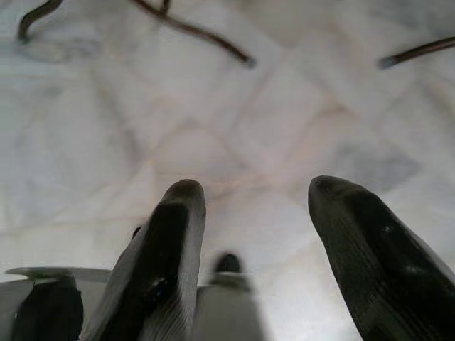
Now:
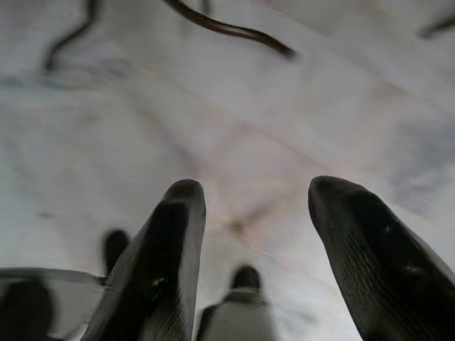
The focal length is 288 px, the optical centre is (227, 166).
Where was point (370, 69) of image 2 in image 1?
[323, 87]
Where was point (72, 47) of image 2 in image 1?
[49, 22]
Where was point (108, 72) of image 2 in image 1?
[78, 51]
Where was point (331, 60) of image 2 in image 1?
[288, 73]
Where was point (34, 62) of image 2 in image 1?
[10, 30]
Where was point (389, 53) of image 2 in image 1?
[344, 76]
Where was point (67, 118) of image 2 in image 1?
[31, 87]
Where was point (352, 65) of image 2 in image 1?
[307, 81]
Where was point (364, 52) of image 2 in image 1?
[321, 71]
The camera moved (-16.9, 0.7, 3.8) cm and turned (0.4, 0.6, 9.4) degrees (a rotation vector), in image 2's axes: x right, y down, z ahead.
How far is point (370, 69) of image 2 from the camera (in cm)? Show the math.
Same point in image 1: (323, 87)
Lens distortion: small
Corrected for the turn = (323, 87) rotated by (-0.4, -0.6, -9.4) degrees = (306, 75)
Disparity in x = 306 - 370 = -64 px
Pixels from centre = 306 - 227 = 79 px
Depth = (focal length · move right - pixels from centre · move ahead) / disparity = (288 · (-16.9) - 79 · 3.8) / (-64) = (-4867.2 - 300.2) / (-64) = -5167.4 / (-64) = 80.7 cm
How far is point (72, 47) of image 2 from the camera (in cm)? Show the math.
Same point in image 1: (49, 22)
Lens distortion: small
Corrected for the turn = (49, 22) rotated by (-0.4, -0.6, -9.4) degrees = (24, 55)
Disparity in x = 24 - 72 = -48 px
Pixels from centre = 24 - 227 = -203 px
Depth = (focal length · move right - pixels from centre · move ahead) / disparity = (288 · (-16.9) - (-203) · 3.8) / (-48) = (-4867.2 - (-771.4)) / (-48) = -4095.8 / (-48) = 85.3 cm
